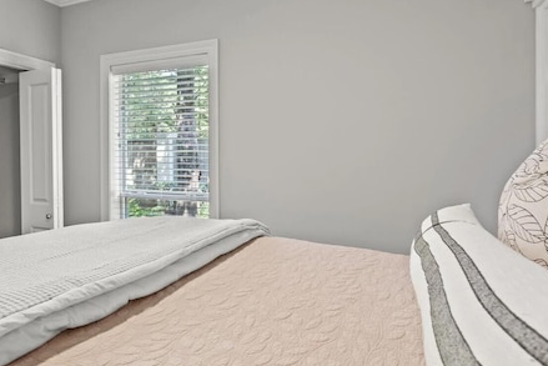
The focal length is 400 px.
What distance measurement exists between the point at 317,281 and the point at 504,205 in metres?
0.55

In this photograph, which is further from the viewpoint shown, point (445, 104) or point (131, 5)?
point (131, 5)

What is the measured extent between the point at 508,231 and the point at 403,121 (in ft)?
5.25

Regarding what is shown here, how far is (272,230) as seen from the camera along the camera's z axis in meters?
2.85

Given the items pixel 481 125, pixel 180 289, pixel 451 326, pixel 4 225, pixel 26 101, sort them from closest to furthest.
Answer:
pixel 451 326 → pixel 180 289 → pixel 481 125 → pixel 26 101 → pixel 4 225

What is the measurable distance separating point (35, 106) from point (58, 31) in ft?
2.54

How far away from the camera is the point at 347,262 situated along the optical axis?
1.46m

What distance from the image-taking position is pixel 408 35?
2.57 m

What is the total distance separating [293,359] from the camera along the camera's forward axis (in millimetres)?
780

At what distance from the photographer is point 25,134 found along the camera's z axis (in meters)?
3.25

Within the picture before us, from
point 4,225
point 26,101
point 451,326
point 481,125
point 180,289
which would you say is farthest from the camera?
point 4,225

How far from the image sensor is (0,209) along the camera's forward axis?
3912mm

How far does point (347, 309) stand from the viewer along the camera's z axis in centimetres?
104

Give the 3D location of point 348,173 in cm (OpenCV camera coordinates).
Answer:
(48, -6, 269)

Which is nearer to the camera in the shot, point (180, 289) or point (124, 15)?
point (180, 289)

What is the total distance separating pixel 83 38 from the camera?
3403 millimetres

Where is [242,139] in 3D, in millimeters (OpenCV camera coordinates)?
(-234, -317, 2929)

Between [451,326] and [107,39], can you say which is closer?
[451,326]

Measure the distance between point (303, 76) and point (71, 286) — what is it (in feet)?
7.22

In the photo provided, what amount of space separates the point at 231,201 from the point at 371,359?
226cm

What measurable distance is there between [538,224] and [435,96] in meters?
1.70

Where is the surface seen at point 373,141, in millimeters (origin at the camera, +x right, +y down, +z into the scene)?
(625, -261, 2645)

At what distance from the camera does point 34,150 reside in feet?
10.5
